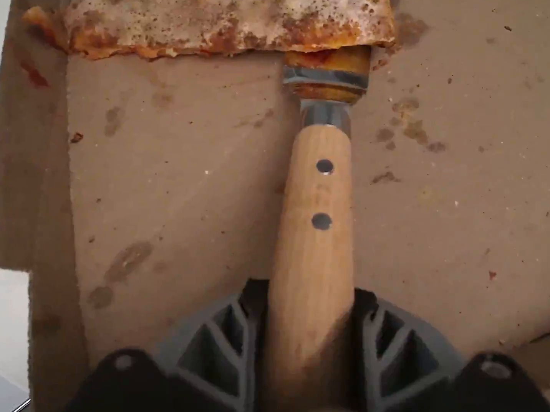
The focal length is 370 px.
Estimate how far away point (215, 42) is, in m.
0.188
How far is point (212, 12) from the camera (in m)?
0.192
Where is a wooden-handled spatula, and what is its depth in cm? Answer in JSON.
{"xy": [311, 285], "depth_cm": 10.7}
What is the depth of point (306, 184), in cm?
13.6
